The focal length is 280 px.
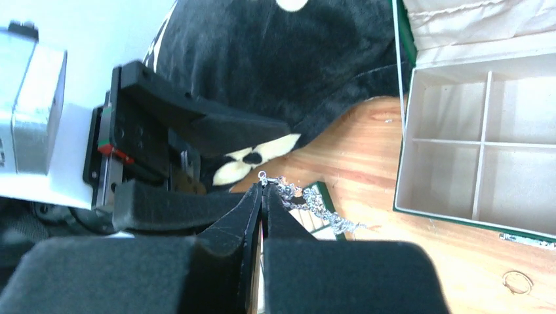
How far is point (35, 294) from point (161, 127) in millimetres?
173

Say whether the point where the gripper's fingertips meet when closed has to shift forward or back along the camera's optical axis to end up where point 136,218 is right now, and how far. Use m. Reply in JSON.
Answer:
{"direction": "back", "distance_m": 0.026}

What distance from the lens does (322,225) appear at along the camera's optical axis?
0.409m

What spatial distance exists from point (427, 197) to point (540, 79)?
168 millimetres

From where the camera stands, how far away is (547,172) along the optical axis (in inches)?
10.93

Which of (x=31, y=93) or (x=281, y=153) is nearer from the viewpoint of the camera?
(x=31, y=93)

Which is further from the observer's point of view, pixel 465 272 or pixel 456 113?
pixel 456 113

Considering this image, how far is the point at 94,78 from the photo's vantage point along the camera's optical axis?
2.166ft

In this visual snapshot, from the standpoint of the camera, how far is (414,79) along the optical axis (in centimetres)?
32.5

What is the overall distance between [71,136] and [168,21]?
0.337 meters

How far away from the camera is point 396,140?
38.3 cm

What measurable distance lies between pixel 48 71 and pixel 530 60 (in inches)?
14.74

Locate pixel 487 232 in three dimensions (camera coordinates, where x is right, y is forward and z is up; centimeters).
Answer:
(23.0, 30.3, -8.4)

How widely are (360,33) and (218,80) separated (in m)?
0.176

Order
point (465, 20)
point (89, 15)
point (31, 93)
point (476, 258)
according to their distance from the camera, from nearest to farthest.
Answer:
point (31, 93), point (465, 20), point (476, 258), point (89, 15)

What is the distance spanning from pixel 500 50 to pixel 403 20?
99 millimetres

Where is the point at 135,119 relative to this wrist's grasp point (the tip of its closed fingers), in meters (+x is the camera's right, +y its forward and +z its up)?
(-0.077, 0.018, 0.041)

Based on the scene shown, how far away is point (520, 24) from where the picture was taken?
25.7cm

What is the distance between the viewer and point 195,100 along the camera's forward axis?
0.645 ft

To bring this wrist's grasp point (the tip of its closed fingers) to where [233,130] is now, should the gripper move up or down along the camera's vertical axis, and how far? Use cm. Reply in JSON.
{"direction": "up", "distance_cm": 3.8}

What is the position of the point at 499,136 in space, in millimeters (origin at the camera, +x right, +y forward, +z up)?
(244, 305, 21)

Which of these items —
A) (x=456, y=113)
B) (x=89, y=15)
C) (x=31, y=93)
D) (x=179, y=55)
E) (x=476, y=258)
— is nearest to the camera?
(x=31, y=93)

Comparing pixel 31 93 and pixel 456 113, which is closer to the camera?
pixel 31 93

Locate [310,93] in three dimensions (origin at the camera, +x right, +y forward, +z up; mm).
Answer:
(46, 369, 81)

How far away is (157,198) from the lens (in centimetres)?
13.8

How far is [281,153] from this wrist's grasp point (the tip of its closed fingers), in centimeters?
27.4

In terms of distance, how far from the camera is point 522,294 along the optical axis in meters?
0.276
